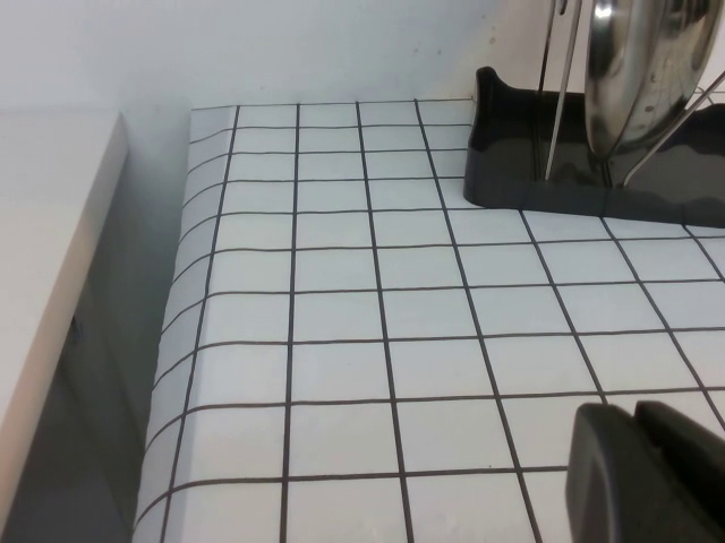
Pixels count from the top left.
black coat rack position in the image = not in frame
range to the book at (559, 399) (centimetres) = not visible
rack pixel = (588, 169)
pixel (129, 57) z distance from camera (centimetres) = 52.5
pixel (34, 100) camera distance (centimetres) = 54.0
